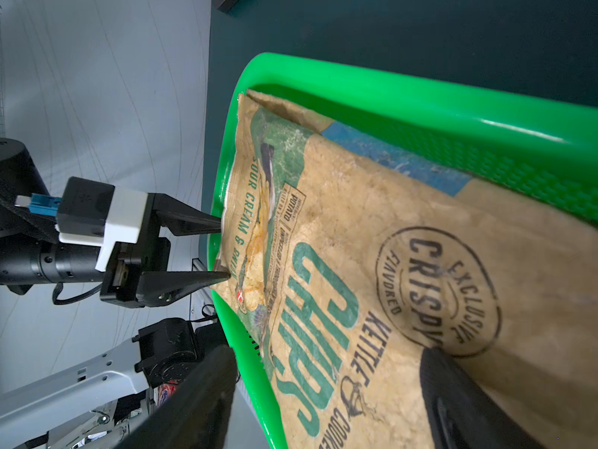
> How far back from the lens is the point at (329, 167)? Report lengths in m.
0.130
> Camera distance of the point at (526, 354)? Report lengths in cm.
7.2
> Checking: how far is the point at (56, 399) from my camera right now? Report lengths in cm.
36.8
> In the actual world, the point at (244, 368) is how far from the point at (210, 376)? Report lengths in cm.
19.7
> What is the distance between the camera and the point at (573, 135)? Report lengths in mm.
69
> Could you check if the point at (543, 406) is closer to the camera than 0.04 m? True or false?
false
